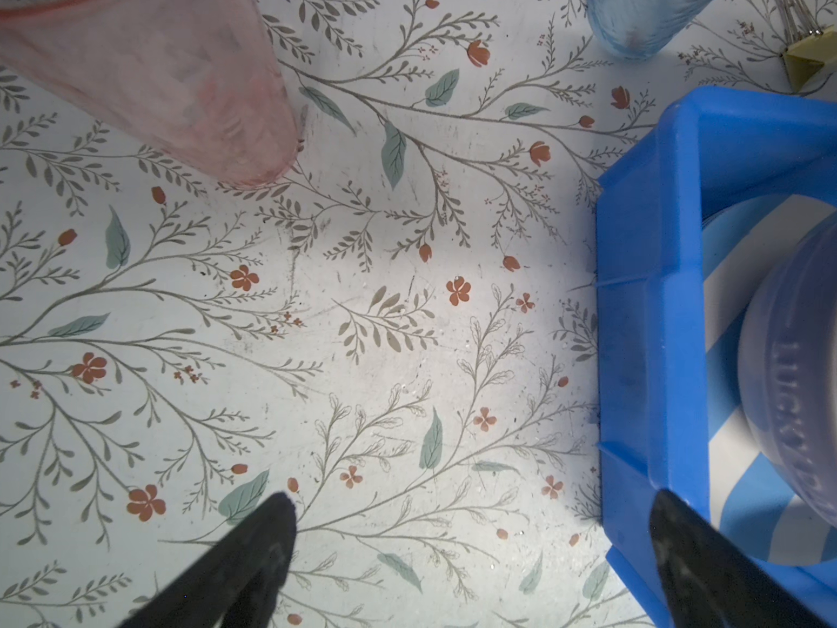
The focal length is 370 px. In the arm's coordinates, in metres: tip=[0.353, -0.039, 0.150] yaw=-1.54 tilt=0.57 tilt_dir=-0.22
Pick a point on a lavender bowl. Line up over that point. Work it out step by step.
Lavender bowl: pixel (786, 383)
Where the gripper would land: (430, 411)
Gap right in the image ≈ 0.145 m
Gap up in the image ≈ 0.025 m
Image right, in the arm's axes = (cos(yaw), sin(yaw)) = (cos(-1.54), sin(-1.54)) = (0.031, -1.000)
Image up, in the arm's axes = (-sin(yaw), cos(yaw)) = (1.000, 0.031)
Move = gap right × image right + gap up × image up = 0.145 × (0.031, -1.000) + 0.025 × (1.000, 0.031) = (0.029, -0.144) m
Goal = tip + move = (0.353, -0.039) + (0.029, -0.144) = (0.382, -0.183) m
Distance to move = √(0.029² + (-0.144)²) = 0.147 m
Already lined up (within 0.02 m)? 0.147 ≥ 0.02, so no
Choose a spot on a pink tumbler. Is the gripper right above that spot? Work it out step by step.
Pink tumbler: pixel (163, 74)
Where the gripper would land: (430, 411)
Gap right in the image ≈ -0.091 m
Gap up in the image ≈ 0.121 m
Image right, in the arm's axes = (cos(yaw), sin(yaw)) = (cos(-1.54), sin(-1.54)) = (0.031, -1.000)
Image up, in the arm's axes = (-sin(yaw), cos(yaw)) = (1.000, 0.031)
Move = gap right × image right + gap up × image up = -0.091 × (0.031, -1.000) + 0.121 × (1.000, 0.031) = (0.118, 0.095) m
Goal = tip + move = (0.353, -0.039) + (0.118, 0.095) = (0.471, 0.056) m
Distance to move = √(0.118² + 0.095²) = 0.151 m
Lined up (within 0.02 m)? 0.151 ≥ 0.02, so no
